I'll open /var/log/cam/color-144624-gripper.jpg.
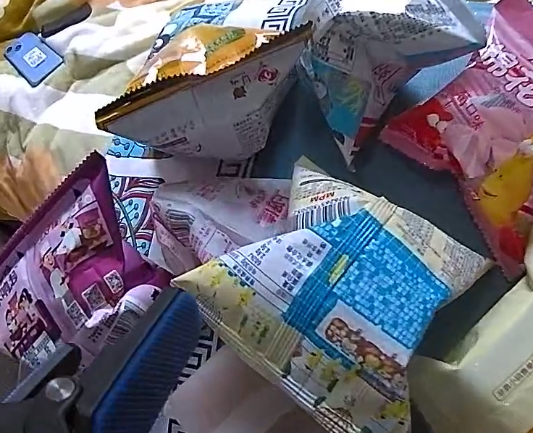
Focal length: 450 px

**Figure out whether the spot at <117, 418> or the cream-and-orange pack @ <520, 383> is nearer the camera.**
the spot at <117, 418>

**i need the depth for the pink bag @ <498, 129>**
17.0 cm

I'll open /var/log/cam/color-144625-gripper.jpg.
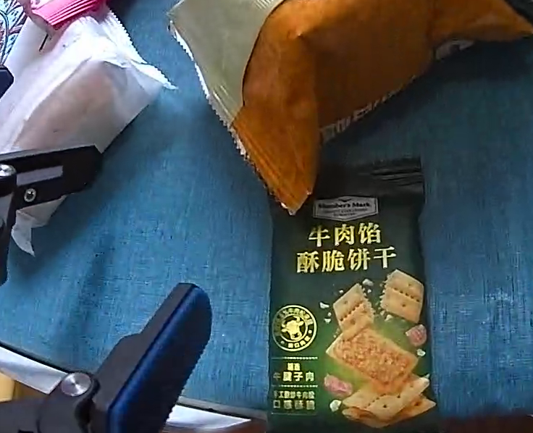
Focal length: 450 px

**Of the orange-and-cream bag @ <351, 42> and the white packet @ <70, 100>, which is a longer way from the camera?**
the white packet

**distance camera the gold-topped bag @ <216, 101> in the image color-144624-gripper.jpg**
21.5 cm

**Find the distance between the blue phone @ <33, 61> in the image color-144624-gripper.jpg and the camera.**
70.3 cm

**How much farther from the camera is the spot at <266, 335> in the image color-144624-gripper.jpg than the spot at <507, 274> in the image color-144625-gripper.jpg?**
5.1 cm

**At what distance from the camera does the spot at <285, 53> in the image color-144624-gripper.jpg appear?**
21.4 cm

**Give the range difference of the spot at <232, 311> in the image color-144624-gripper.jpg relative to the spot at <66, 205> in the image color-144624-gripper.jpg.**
-4.6 cm

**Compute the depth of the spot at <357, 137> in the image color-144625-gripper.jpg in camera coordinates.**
14.1 cm

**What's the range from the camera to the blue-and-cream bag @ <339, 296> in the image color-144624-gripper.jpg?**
15.1 cm

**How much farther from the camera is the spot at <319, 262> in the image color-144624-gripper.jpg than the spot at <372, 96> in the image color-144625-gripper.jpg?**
2.8 cm

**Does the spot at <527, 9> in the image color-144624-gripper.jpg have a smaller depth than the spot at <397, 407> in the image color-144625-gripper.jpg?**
nope

